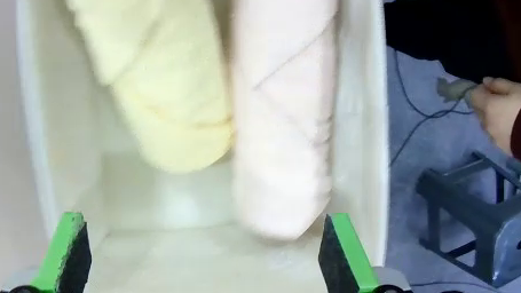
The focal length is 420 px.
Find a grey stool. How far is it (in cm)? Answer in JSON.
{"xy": [476, 221], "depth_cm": 110.3}
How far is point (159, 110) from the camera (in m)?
0.26
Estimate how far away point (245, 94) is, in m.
0.28
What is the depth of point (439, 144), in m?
1.34
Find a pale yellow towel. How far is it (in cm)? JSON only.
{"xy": [139, 9], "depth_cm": 20.4}
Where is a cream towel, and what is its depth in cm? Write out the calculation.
Location: (282, 78)
Edges: (231, 90), (333, 93)
Span in pixels = √((333 - 231)² + (93 - 90)²) = 102 px
Actual span ≈ 7.3 cm
Depth = focal length · actual span / span in pixels = 420 · 7.3 / 102 = 30.1 cm
